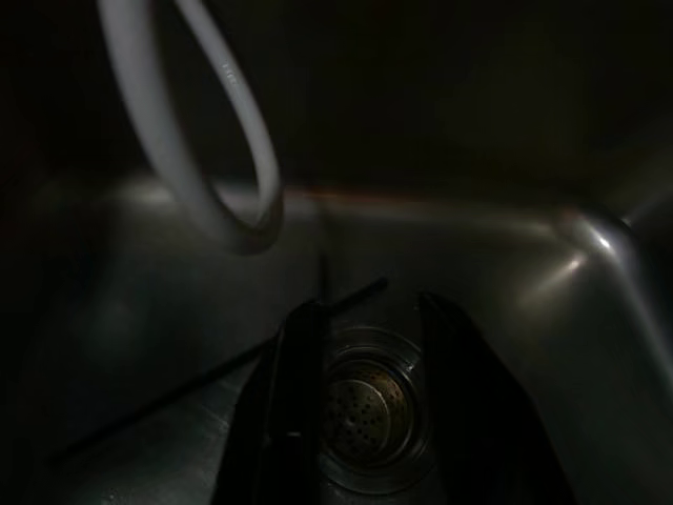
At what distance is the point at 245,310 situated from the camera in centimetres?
26.8

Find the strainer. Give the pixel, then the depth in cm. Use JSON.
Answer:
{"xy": [364, 412], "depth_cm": 25.6}

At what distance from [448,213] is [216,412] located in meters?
0.213

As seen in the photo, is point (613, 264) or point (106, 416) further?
point (613, 264)

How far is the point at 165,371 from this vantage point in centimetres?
23.7

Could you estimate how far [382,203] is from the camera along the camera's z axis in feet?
1.045

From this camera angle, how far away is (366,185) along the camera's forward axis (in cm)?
31.1

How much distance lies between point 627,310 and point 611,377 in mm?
55

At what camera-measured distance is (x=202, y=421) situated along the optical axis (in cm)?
22.6

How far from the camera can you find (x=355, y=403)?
257 mm

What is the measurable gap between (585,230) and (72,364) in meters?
0.364

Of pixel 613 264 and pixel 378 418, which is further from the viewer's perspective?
pixel 613 264

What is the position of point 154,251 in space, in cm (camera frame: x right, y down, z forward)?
(-11.9, 0.6, 27.4)

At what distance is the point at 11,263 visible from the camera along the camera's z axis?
233mm

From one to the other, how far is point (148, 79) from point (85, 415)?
0.700 feet

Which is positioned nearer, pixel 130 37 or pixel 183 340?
pixel 130 37

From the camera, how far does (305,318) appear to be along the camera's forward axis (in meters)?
0.089

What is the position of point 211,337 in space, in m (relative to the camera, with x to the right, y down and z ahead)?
(-0.075, 0.057, 0.253)

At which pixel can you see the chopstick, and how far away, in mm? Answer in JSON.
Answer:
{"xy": [213, 375], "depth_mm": 241}
